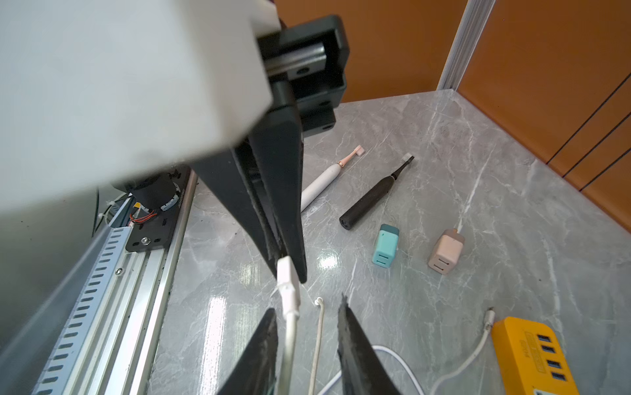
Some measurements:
Question: Which half of the picture would contain the beige adapter located at (448, 249), left or right, after a flip that keeps the left and right edges where they are?
a) left
b) right
Answer: b) right

Question: If the camera turned toward the orange power strip and badly overshot, from which edge of the view would the orange power strip leave, left or right?
a) right
b) left
Answer: b) left

Question: If the photo were read like a map with north at the top, which of the teal adapter located at (384, 254) or the orange power strip would be further south?
a) the teal adapter
b) the orange power strip
Answer: b) the orange power strip

Question: Would lifting the orange power strip straight up in the picture leave it on the right side of the image?
a) no
b) yes
Answer: b) yes

